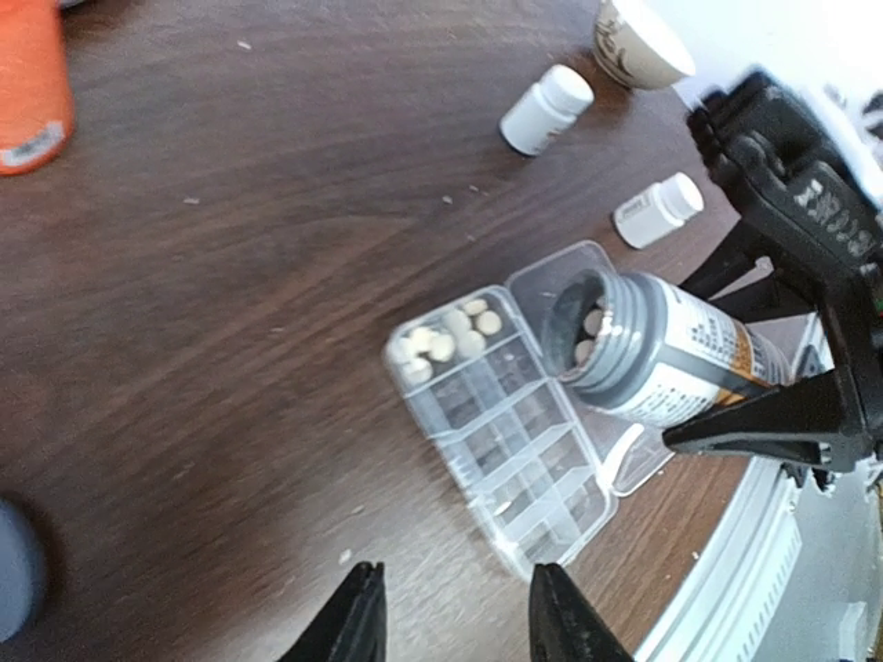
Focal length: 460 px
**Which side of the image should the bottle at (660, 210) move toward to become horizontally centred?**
left

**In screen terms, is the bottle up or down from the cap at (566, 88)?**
down

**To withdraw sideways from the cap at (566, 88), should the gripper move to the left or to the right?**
left

